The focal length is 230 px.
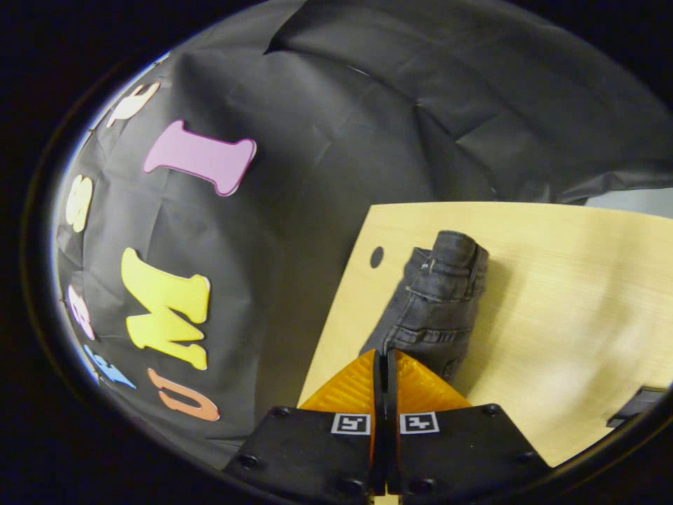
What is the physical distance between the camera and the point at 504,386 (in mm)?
151

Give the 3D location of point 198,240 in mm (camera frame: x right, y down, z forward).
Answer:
(-346, -34, 484)

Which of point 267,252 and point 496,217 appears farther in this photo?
point 267,252

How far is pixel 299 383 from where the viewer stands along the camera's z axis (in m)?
0.651

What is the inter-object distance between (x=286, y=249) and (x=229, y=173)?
0.879 feet

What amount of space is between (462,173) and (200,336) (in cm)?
103.4

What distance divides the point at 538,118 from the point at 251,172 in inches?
34.42

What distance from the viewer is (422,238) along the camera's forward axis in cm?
38.9

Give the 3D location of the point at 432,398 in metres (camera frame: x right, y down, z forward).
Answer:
(0.039, 0.075, 0.074)

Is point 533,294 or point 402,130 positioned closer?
point 533,294

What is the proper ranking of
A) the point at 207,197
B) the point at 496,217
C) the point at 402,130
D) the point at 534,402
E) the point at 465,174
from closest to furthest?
the point at 534,402 → the point at 496,217 → the point at 207,197 → the point at 402,130 → the point at 465,174

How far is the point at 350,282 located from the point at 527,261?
1.497ft

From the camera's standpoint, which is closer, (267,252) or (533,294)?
(533,294)

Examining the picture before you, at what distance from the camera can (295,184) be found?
564mm

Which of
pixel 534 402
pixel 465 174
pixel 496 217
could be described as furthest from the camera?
pixel 465 174

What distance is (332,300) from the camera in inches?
25.77

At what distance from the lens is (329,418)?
61 millimetres

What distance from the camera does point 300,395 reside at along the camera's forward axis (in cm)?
65.8

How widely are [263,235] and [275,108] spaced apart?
41.2 cm

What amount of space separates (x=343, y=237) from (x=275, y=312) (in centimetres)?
30.5

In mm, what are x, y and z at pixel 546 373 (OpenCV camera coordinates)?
(198, 139, 115)

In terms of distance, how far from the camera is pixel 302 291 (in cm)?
60.8

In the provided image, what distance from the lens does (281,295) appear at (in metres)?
0.581
